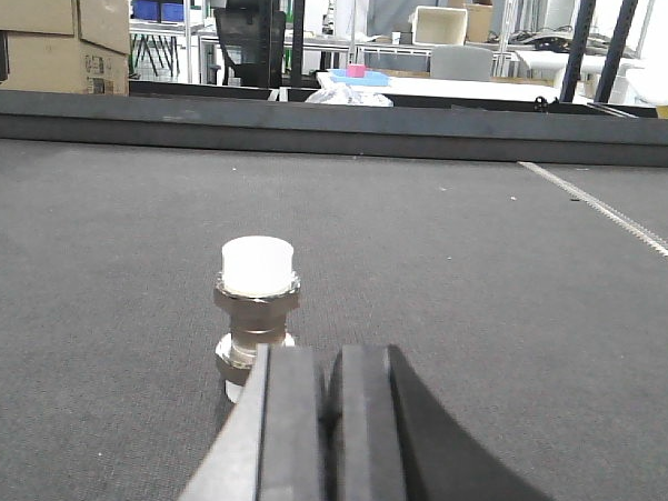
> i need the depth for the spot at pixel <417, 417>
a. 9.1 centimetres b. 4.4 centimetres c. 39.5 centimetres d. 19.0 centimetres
a
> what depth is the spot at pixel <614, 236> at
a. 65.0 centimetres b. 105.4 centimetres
a
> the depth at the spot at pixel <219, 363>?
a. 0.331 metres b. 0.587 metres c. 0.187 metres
a
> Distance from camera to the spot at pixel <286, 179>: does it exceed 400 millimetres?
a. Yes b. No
a
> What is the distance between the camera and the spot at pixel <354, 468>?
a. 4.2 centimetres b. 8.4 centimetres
b
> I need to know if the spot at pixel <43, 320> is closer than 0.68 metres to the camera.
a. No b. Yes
b
